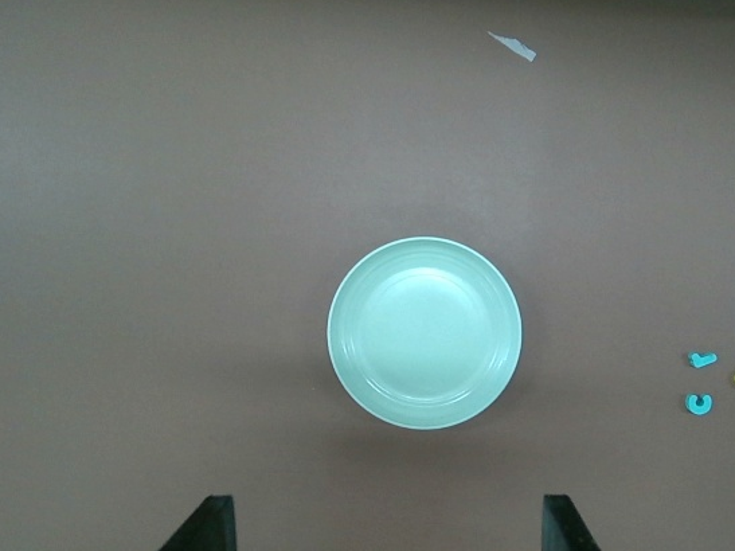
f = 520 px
Depth-wise, along the approach, the green plate seen at column 423, row 327 lies in front of the fingers by 15.2 in.
To reach the green plate seen at column 423, row 327, the hand has to go right.
